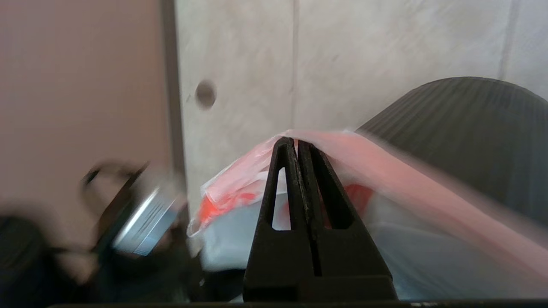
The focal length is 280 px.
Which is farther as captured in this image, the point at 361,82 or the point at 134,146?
the point at 134,146

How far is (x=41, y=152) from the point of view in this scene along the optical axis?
43.9 centimetres

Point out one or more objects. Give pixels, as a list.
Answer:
- bin (471, 141)

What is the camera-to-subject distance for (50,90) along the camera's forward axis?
1.444ft

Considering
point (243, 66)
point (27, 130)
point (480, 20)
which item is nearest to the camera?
point (480, 20)

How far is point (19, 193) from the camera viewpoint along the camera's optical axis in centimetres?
42.3

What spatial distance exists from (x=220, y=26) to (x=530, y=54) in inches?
19.71

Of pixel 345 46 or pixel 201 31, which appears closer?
pixel 345 46

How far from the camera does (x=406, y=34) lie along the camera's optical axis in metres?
0.381

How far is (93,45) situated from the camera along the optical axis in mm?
485

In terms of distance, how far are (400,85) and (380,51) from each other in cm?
5.7

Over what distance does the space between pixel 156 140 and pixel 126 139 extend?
69 millimetres

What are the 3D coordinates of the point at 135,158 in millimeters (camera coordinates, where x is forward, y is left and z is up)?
(579, 298, -9)

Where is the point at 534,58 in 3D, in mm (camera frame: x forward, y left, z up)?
(322, -305, 114)

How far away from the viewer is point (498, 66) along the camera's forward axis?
340 mm

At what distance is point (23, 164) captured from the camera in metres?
0.422

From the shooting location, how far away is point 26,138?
42.3 cm

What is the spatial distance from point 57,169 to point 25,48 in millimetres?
191
